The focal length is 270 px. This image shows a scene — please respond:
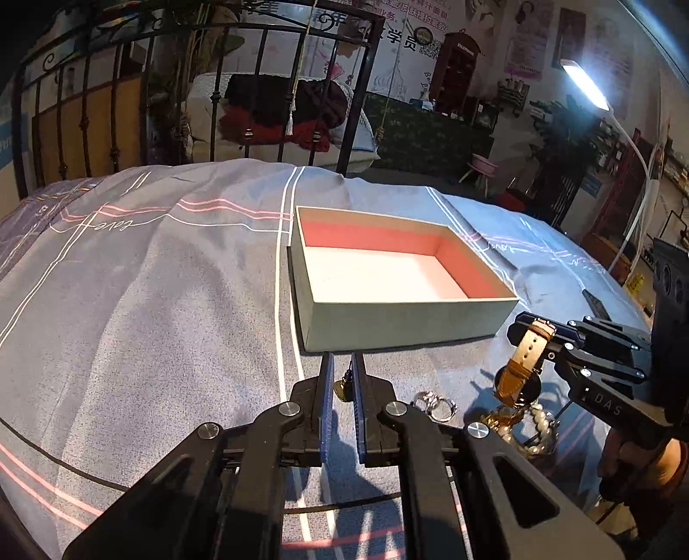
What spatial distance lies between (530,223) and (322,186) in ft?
1.94

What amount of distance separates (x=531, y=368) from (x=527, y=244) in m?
0.47

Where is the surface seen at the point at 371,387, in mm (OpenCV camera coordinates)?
(10, 35, 91)

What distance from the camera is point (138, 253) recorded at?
0.705 feet

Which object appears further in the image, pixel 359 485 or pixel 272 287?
pixel 272 287

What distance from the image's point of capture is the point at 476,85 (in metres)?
2.25

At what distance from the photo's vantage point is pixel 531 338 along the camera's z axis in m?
0.13

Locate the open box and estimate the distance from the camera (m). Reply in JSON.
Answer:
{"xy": [401, 319], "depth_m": 0.183}

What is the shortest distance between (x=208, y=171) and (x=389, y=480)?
483mm

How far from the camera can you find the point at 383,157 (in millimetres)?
2297

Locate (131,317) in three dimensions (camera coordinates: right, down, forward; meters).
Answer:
(-0.168, 0.022, 0.159)

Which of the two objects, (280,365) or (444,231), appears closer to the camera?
(280,365)

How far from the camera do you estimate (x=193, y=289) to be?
197mm

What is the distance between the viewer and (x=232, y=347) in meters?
0.17

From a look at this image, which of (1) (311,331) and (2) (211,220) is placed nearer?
(1) (311,331)

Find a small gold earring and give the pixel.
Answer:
[343, 389]

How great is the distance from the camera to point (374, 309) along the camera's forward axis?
0.555 ft

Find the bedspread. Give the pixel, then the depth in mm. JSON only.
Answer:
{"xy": [142, 302], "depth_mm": 173}

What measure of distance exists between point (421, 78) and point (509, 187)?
5.288 ft

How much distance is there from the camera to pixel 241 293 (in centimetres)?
20.7
